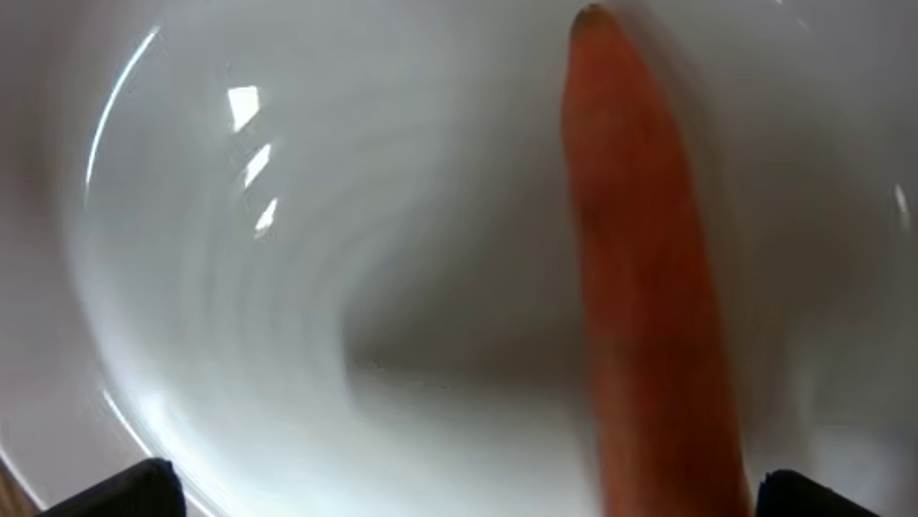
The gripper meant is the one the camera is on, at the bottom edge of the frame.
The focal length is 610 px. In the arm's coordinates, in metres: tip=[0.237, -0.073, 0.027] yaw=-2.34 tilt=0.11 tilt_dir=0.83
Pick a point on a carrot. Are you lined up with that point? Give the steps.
Carrot: pixel (673, 473)
Spot straight below the gripper: (482, 381)
Gap right in the image ≈ 0.034 m
Gap up in the image ≈ -0.001 m
Image right, in the arm's axes = (cos(yaw), sin(yaw)) = (cos(-2.34), sin(-2.34)) = (-0.696, -0.718)
Image up, in the arm's axes = (-sin(yaw), cos(yaw)) = (0.718, -0.696)
Move = gap right × image right + gap up × image up = 0.034 × (-0.696, -0.718) + (-0.001) × (0.718, -0.696) = (-0.024, -0.024) m
Goal = tip + move = (0.237, -0.073) + (-0.024, -0.024) = (0.213, -0.097) m
Distance to move = √((-0.024)² + (-0.024)²) = 0.034 m
Lined up (within 0.02 m)? 0.034 ≥ 0.02, so no
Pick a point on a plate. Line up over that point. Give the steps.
Plate: pixel (242, 231)
Spot straight below the gripper: (482, 381)
Gap right in the image ≈ -0.045 m
Gap up in the image ≈ 0.030 m
Image right, in the arm's axes = (cos(yaw), sin(yaw)) = (cos(-2.34), sin(-2.34)) = (-0.696, -0.718)
Image up, in the arm's axes = (-sin(yaw), cos(yaw)) = (0.718, -0.696)
Move = gap right × image right + gap up × image up = -0.045 × (-0.696, -0.718) + 0.030 × (0.718, -0.696) = (0.053, 0.011) m
Goal = tip + move = (0.237, -0.073) + (0.053, 0.011) = (0.290, -0.062) m
Distance to move = √(0.053² + 0.011²) = 0.054 m
Lined up before moving (within 0.02 m)? 0.054 ≥ 0.02, so no
